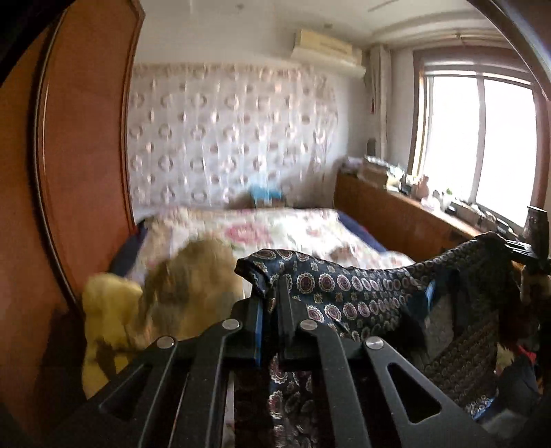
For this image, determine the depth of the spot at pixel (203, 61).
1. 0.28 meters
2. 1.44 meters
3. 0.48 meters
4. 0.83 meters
2. 1.44 meters
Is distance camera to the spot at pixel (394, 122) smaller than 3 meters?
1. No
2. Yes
2. Yes
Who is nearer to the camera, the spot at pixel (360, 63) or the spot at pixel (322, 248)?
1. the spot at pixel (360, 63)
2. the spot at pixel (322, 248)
2. the spot at pixel (322, 248)
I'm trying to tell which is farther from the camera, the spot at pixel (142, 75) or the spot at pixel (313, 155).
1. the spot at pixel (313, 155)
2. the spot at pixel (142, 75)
1. the spot at pixel (313, 155)
